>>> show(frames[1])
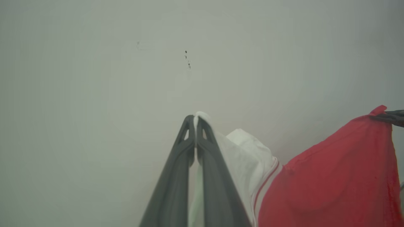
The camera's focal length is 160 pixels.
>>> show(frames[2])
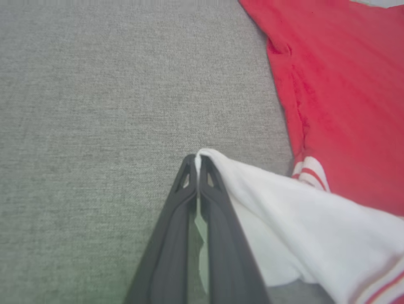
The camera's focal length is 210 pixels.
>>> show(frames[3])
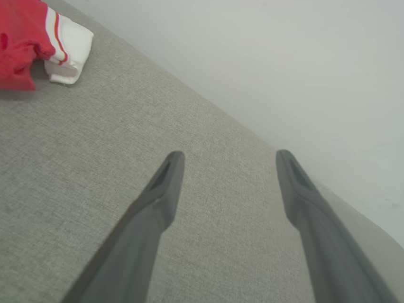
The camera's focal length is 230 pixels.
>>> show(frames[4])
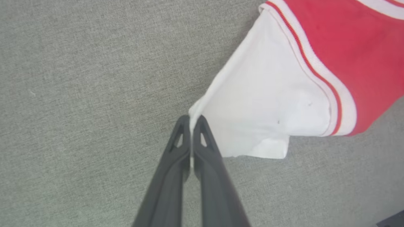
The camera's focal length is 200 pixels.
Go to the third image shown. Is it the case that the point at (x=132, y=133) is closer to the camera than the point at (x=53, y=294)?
no
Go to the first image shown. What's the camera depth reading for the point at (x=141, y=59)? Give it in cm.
39.7 cm
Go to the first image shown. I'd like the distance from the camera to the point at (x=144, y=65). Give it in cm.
40.0 cm
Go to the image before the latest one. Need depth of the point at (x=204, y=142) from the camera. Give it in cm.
33.8 cm
